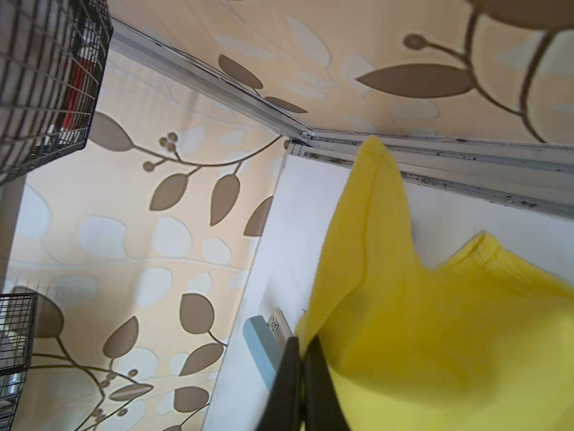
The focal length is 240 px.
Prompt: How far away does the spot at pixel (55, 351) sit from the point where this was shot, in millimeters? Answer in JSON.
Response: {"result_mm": 446}

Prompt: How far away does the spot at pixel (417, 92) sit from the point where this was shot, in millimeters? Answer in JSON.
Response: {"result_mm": 230}

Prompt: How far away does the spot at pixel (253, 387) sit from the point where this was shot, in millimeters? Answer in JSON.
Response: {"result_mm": 474}

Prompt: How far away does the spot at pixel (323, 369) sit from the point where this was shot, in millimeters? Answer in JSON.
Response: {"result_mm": 73}

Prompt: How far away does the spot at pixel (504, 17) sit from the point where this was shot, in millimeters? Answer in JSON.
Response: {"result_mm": 124}

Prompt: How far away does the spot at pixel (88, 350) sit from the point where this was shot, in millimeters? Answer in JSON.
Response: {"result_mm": 472}

